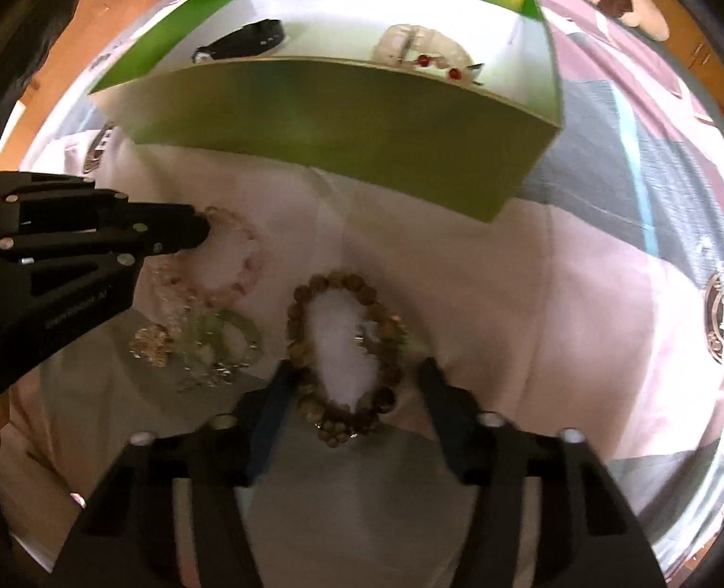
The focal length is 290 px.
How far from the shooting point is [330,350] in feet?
0.40

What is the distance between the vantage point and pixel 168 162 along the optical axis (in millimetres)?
152

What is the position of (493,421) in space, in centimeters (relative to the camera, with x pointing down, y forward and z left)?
(3.8, 7.3, -3.9)

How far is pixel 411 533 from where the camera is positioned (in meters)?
0.10

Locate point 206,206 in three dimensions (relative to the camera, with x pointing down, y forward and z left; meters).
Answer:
(-0.049, 0.141, 0.088)

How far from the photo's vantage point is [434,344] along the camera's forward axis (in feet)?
0.39

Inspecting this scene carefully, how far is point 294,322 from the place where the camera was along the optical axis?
12.4 centimetres

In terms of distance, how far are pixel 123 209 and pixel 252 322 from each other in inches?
3.31

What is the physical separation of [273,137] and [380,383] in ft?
0.41

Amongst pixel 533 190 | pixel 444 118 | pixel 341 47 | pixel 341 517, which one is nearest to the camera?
pixel 444 118

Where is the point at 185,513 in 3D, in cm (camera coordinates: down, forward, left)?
(12.9, 10.9, 10.3)

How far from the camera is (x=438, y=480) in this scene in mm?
108

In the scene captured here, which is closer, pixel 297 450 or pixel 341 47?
pixel 297 450

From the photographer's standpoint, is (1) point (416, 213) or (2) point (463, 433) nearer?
(2) point (463, 433)

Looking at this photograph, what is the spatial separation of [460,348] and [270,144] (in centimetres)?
13.4

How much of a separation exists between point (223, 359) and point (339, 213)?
8.9 cm

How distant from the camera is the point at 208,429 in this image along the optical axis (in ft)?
0.22

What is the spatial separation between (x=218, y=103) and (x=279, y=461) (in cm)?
16.8

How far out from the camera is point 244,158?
14.5 centimetres

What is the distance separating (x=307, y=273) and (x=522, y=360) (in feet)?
0.35

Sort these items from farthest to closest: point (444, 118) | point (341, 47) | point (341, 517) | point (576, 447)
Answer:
1. point (341, 47)
2. point (341, 517)
3. point (444, 118)
4. point (576, 447)

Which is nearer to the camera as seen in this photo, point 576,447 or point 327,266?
point 576,447

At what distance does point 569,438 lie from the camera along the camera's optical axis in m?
0.06
